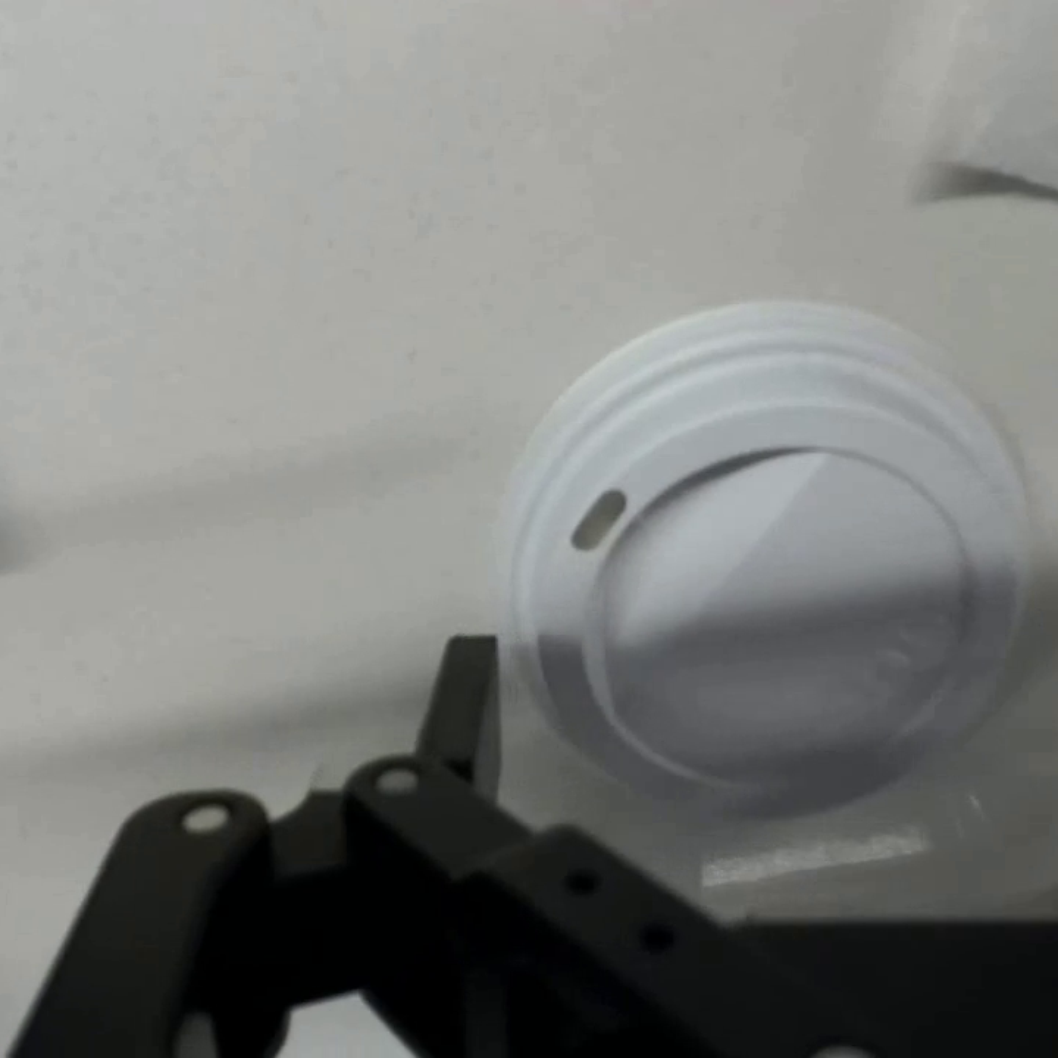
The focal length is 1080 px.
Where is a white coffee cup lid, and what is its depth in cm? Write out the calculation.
Position in the image: (767, 501)
Endpoints: (503, 546), (1027, 568)
Span in the image = sqrt((1027 - 503)^2 + (568 - 546)^2) = 524 px
True span: about 8.8 cm
Depth = focal length * true span / span in the image = 1080 * 8.8 / 524 = 18.1 cm
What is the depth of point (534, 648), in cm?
18.0
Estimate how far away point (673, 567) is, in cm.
18.0
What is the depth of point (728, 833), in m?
0.210
